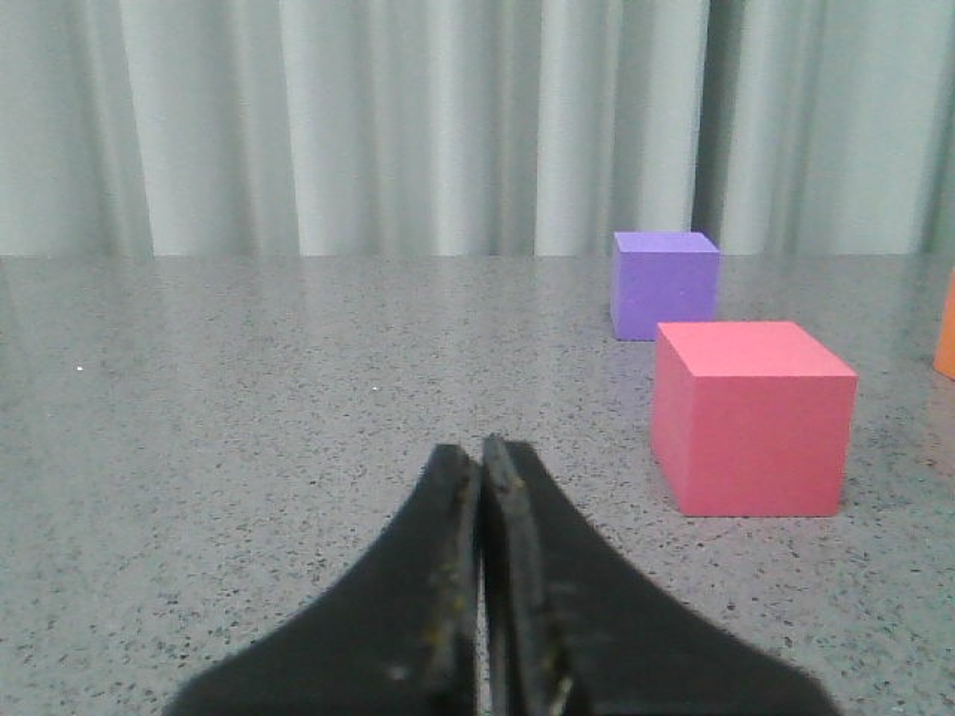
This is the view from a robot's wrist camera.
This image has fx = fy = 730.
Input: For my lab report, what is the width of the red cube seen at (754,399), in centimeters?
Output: 8.0 centimeters
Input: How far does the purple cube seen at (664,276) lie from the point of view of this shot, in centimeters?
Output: 46.3 centimeters
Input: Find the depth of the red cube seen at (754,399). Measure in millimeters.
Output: 275 millimeters
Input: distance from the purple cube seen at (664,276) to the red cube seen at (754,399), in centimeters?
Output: 19.7 centimeters
